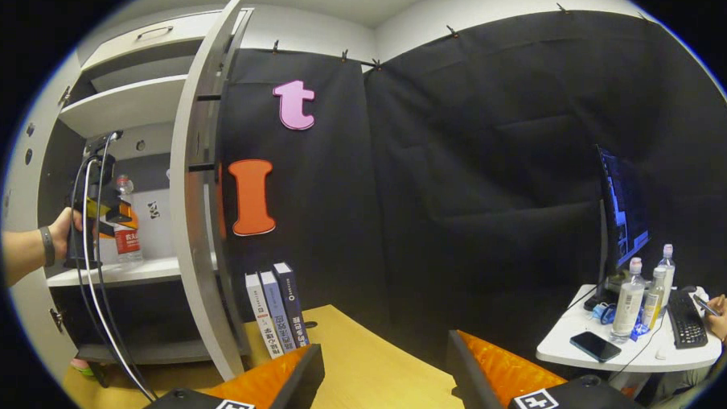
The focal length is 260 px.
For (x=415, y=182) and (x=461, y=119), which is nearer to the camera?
(x=461, y=119)

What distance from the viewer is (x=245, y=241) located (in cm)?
87.8

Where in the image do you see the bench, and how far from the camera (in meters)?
[361,388], 0.457 meters

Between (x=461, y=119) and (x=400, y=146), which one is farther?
(x=400, y=146)

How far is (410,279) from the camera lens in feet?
3.482

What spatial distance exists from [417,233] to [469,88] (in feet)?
2.290

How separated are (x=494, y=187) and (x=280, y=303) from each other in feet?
2.610

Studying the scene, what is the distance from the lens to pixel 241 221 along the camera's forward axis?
85.4 centimetres

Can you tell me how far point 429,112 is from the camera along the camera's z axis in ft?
3.199

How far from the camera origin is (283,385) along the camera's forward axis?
0.269 ft

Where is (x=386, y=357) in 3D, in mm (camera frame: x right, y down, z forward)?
(59, 476, 589)

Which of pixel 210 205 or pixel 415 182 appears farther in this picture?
pixel 415 182

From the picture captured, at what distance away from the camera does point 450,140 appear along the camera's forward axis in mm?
919

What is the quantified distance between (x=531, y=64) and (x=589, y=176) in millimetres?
477

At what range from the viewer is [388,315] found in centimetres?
116.2

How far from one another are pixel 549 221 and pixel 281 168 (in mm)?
986

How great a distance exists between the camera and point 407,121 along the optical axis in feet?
3.522

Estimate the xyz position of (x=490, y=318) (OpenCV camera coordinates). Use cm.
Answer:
(48.3, 48.1, 79.4)
